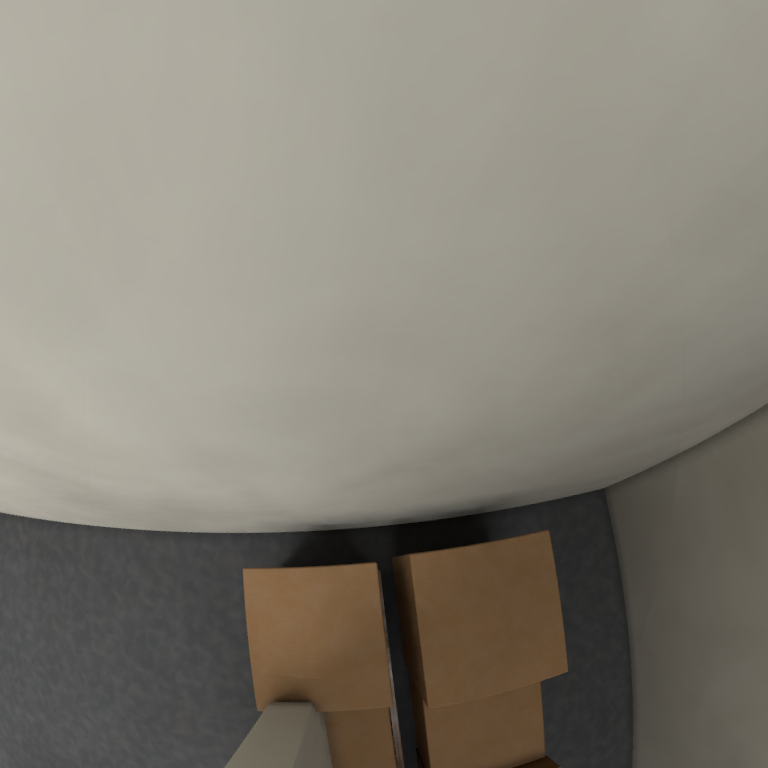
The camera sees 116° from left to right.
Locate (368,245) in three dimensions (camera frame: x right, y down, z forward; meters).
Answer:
(-0.007, -0.059, 0.154)

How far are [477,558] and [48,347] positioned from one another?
84.7 cm

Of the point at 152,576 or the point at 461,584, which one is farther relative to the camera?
the point at 152,576

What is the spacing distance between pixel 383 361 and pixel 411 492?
1.613 ft

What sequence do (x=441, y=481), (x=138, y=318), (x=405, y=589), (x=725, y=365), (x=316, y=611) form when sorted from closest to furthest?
(x=138, y=318), (x=725, y=365), (x=441, y=481), (x=316, y=611), (x=405, y=589)

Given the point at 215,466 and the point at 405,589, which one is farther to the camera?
the point at 405,589

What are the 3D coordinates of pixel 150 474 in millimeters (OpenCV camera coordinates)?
(-321, 124, 443)

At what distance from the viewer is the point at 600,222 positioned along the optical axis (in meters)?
0.147

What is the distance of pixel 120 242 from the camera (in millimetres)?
127

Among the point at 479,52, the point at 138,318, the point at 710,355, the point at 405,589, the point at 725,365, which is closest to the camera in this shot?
the point at 479,52

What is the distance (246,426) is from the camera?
31.8 centimetres

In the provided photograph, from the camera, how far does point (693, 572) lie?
78.6 cm

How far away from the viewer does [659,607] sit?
901mm

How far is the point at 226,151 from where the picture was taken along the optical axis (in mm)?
104

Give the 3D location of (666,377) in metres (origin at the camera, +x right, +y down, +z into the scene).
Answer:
(0.305, -0.007, 0.331)

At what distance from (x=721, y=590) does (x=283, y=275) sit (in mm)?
1293

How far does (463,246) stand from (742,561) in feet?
3.811

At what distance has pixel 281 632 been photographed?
27.27 inches

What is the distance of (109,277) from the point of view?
14.2cm

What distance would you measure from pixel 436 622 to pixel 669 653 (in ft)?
3.109

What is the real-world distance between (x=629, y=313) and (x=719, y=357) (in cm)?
22.1

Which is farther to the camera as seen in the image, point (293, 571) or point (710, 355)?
point (293, 571)

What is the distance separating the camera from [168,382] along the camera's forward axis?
0.235 meters
